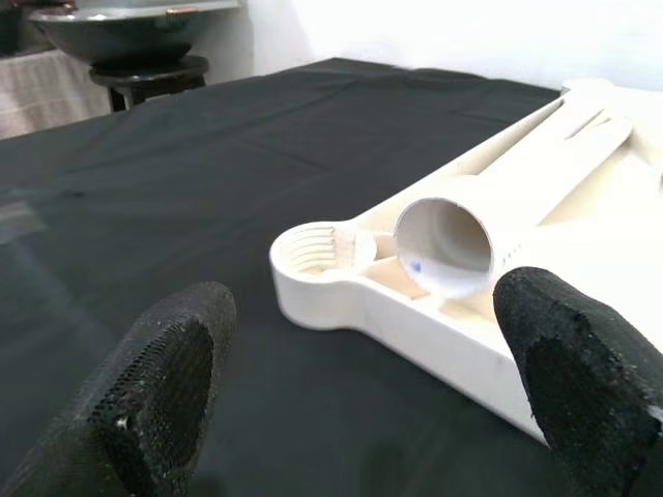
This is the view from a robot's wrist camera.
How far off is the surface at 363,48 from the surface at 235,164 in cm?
49.6 centimetres
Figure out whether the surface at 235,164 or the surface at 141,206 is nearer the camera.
The surface at 141,206
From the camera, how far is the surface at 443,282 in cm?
19.4 centimetres
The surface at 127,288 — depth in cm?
24.8 centimetres
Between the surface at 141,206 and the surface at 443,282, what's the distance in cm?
24.7 centimetres
